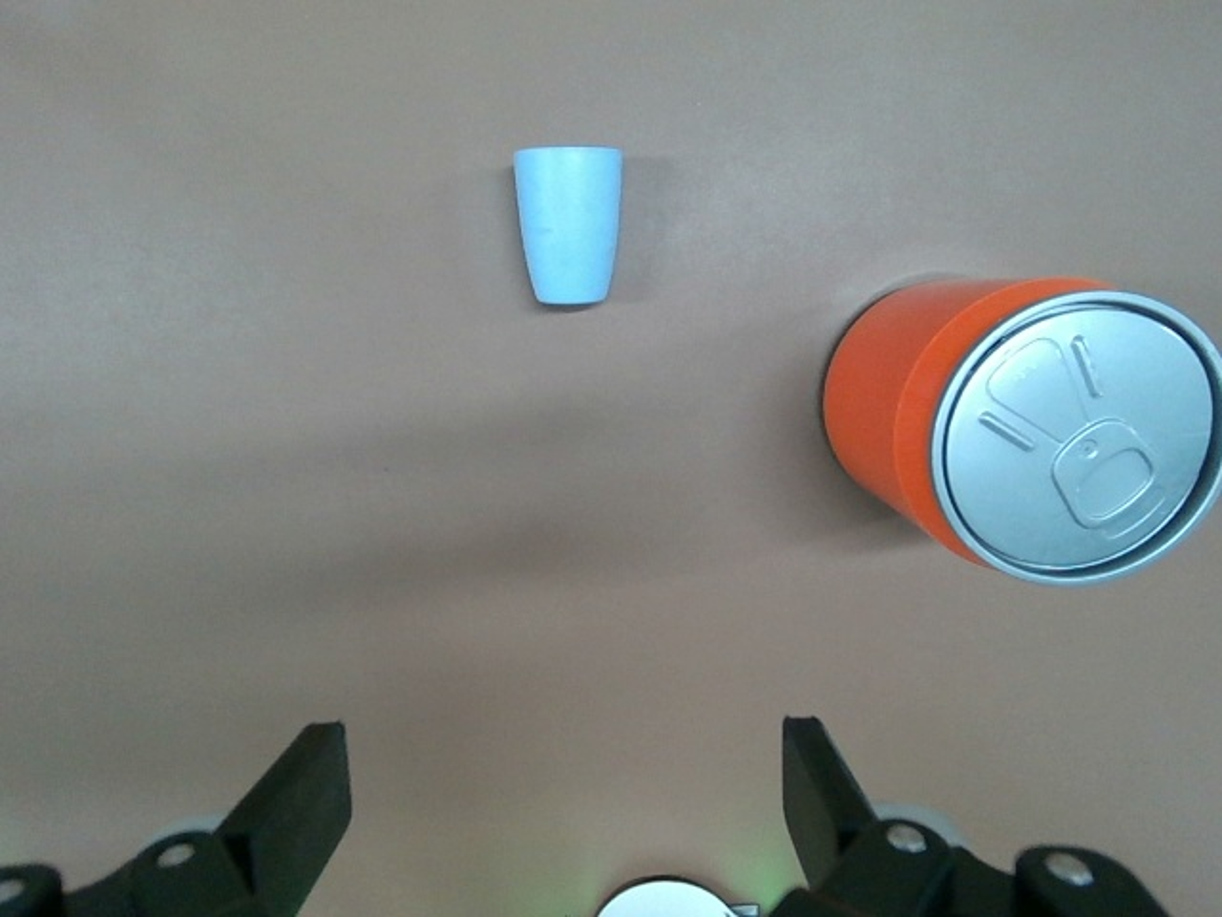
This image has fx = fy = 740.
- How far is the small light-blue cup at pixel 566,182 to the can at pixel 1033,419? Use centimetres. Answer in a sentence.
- Measured point to point, the small light-blue cup at pixel 566,182 and the can at pixel 1033,419 are 32.5cm apart.
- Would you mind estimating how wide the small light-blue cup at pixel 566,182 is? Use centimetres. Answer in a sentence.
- The physical width of the small light-blue cup at pixel 566,182 comes out to 6.8cm.
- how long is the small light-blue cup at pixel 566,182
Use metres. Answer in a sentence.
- At full length, the small light-blue cup at pixel 566,182 measures close to 0.107m.
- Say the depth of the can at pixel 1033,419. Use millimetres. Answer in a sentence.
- The camera is separated from the can at pixel 1033,419 by 391mm.
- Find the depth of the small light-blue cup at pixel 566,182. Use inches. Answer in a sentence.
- The small light-blue cup at pixel 566,182 has a depth from the camera of 19.7in.
